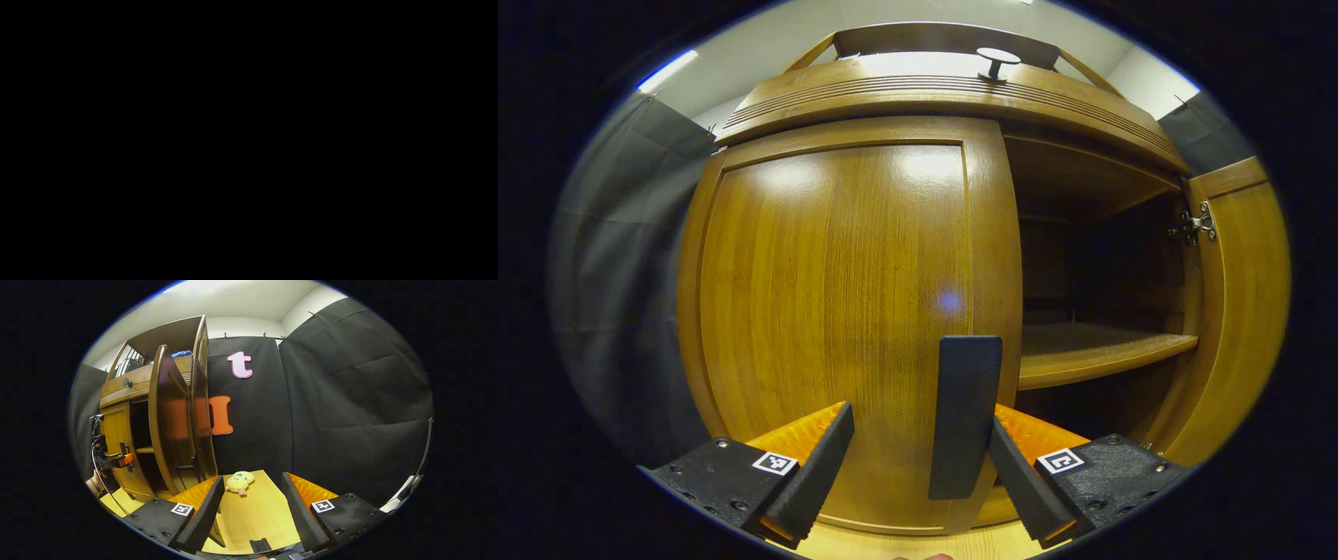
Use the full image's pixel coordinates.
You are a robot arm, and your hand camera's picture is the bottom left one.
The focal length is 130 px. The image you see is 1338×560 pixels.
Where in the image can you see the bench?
(252, 518)

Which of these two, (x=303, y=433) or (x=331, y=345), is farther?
(x=303, y=433)

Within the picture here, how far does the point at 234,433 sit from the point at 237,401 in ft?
0.957

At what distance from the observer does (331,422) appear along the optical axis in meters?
0.693

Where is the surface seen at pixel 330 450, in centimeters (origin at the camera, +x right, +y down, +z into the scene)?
(54.9, 21.4, 69.8)

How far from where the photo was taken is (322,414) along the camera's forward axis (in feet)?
2.498

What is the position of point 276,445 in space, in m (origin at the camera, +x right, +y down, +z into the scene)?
(0.224, 0.213, 0.997)

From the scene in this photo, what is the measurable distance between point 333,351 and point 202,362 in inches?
33.56

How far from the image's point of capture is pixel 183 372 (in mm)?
368

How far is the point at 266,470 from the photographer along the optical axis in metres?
0.988

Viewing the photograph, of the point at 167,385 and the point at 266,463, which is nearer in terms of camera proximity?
the point at 167,385

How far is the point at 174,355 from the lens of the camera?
378mm

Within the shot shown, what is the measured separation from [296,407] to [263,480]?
0.695 metres

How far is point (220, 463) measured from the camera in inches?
37.24

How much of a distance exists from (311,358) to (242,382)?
2.006 feet

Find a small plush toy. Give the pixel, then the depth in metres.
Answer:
(238, 482), 0.656 metres

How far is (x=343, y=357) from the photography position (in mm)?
510

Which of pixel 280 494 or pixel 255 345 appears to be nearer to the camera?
pixel 280 494

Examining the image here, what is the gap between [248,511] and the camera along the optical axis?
1.423ft
